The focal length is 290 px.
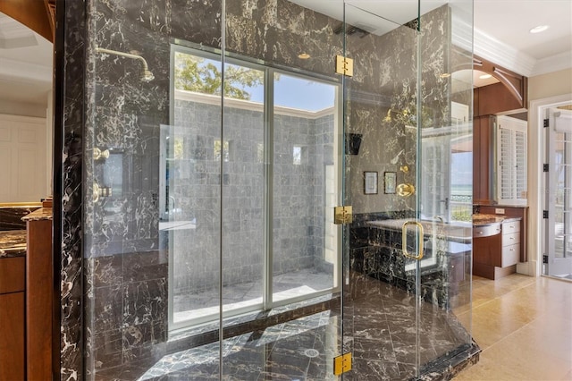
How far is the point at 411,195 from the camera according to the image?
2904 millimetres

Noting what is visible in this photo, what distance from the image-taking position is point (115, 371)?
6.49 ft

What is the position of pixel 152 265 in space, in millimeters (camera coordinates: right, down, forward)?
(-989, 553, 2146)

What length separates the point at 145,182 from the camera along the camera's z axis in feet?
6.85

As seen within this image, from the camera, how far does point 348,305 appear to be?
2.99 m

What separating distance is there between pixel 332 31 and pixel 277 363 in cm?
310

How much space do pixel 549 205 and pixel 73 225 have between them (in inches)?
223

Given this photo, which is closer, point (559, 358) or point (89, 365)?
point (89, 365)

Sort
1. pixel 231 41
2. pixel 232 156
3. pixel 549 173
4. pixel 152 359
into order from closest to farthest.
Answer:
pixel 152 359, pixel 231 41, pixel 232 156, pixel 549 173

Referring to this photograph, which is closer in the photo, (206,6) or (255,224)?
(206,6)

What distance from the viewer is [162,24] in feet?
6.92

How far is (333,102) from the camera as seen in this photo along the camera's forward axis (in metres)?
3.28

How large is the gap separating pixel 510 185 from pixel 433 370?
13.0 ft

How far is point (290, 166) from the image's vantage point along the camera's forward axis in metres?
3.33

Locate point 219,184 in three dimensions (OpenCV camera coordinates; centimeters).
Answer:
(-65, -6, 282)

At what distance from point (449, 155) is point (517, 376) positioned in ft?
5.98

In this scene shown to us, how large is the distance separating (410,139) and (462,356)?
1.94 metres

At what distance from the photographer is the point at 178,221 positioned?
248 centimetres

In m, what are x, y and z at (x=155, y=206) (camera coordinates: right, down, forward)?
(-0.98, 0.12, 2.18)

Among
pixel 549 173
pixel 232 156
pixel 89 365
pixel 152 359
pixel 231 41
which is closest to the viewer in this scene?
pixel 89 365

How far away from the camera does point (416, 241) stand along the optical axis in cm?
267

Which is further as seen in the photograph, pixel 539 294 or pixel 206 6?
pixel 539 294

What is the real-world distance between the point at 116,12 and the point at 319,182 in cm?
241
